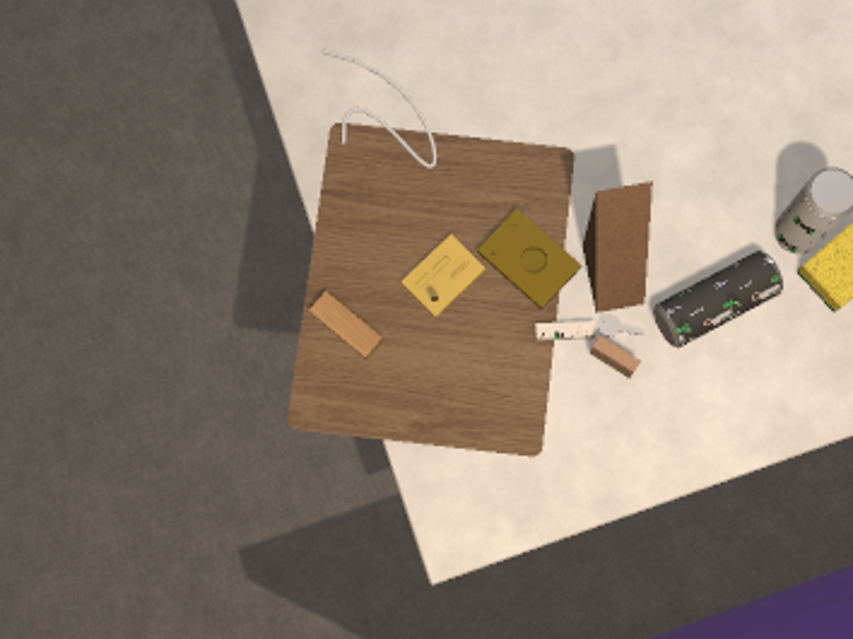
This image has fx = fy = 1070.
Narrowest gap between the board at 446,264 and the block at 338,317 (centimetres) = 5.8
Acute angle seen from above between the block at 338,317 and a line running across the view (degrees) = 40
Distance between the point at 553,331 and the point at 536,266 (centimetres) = 7.8
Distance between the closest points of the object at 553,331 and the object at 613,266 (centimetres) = 1.2
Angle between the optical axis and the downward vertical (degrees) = 13
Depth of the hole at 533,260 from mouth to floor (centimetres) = 0.9
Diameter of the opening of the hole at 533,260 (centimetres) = 3.0
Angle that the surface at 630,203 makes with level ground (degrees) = 66
